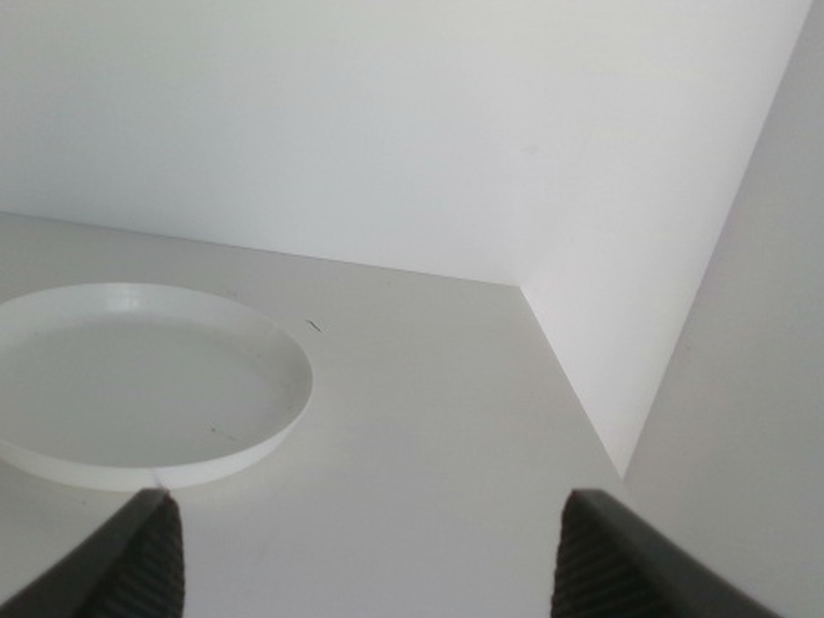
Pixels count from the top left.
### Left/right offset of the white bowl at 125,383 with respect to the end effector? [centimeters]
left by 12.1 centimeters

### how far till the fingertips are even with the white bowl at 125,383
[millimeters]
305 millimeters

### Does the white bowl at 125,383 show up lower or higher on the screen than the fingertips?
higher

